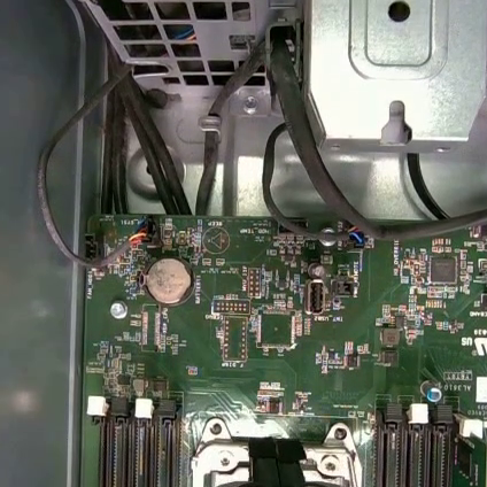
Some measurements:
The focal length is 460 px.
1. Compare the depth of the green board and the grey drive cage; which is closer to the camera?
grey drive cage
2. How wide must the gripper open to fit around the coin battery in meters? Digits only.
0.020
3. The coin battery — depth in meters? Digits only.
0.202
